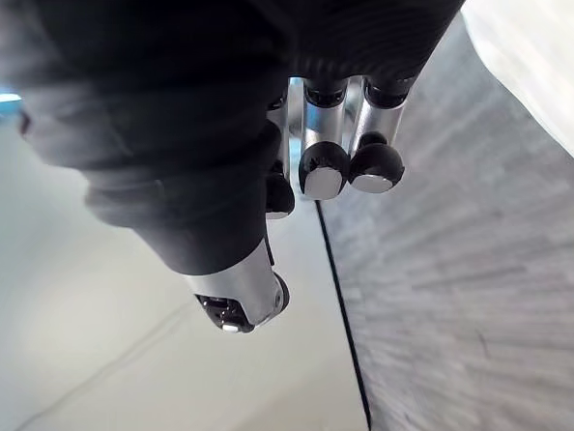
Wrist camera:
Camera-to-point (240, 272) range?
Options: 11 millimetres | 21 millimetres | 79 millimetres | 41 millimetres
79 millimetres
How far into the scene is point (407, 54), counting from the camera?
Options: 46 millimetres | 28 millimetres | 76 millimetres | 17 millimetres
76 millimetres
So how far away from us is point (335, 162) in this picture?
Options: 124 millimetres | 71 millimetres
124 millimetres
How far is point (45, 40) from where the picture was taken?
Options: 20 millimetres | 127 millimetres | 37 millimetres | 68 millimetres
37 millimetres
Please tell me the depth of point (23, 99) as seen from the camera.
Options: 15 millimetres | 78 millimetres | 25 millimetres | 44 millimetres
44 millimetres
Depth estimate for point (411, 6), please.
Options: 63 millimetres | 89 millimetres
63 millimetres
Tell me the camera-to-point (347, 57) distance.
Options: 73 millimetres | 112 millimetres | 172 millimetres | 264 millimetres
73 millimetres
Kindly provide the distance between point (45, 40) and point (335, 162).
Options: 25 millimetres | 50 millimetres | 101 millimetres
101 millimetres
